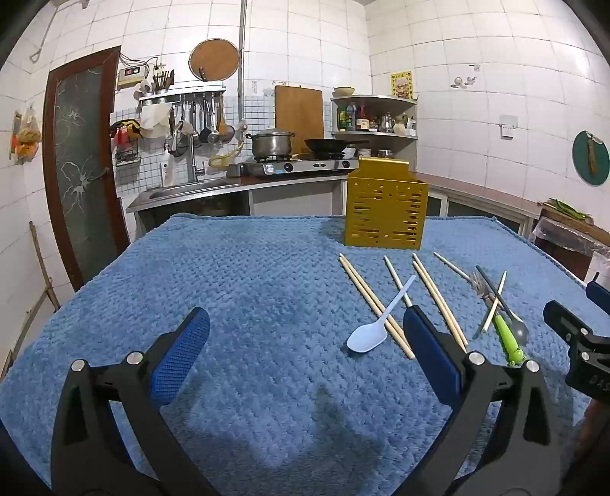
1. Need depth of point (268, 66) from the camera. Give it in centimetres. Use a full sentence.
The range from the camera to point (268, 66) is 141.8 cm.
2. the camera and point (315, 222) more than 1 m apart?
Nope
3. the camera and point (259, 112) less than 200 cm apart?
Yep
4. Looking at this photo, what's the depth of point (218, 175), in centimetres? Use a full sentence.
Relative to the camera, point (218, 175) sits at a depth of 152.4 cm.
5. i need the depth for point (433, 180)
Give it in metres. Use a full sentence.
The camera is separated from point (433, 180) by 1.393 m.
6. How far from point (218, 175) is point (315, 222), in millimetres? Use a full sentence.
The actual distance between point (315, 222) and point (218, 175) is close to 1217 mm.
